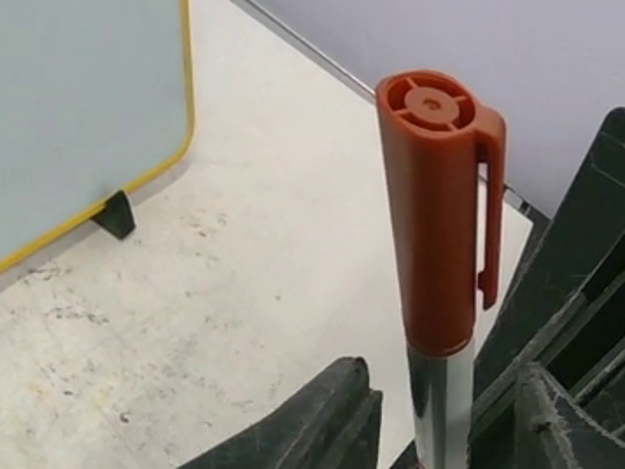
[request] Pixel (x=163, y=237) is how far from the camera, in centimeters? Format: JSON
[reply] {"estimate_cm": 52.4}
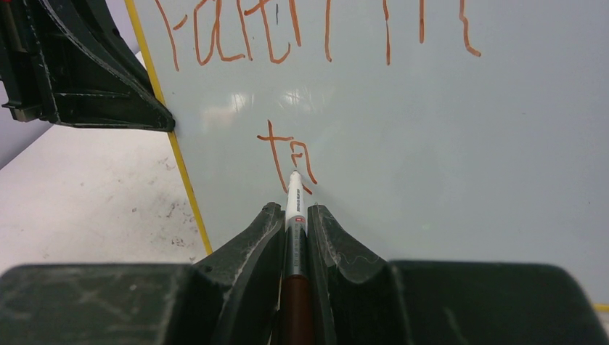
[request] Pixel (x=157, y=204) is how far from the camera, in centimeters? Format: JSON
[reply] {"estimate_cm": 42.2}
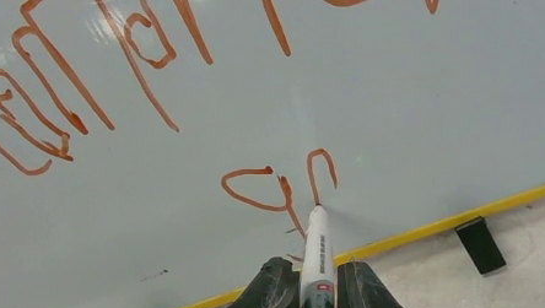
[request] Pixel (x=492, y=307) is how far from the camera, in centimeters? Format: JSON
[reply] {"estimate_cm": 23.0}
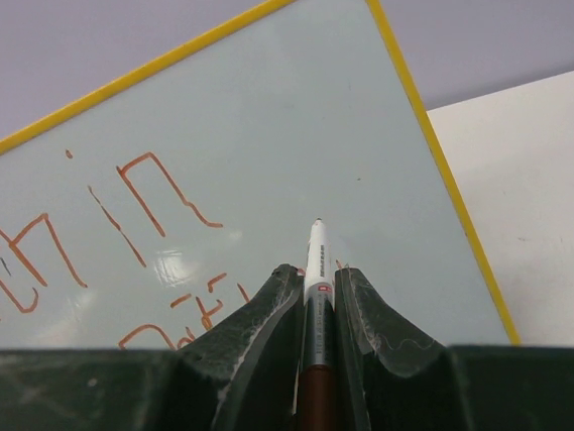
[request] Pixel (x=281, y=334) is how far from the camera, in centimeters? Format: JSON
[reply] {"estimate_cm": 8.7}
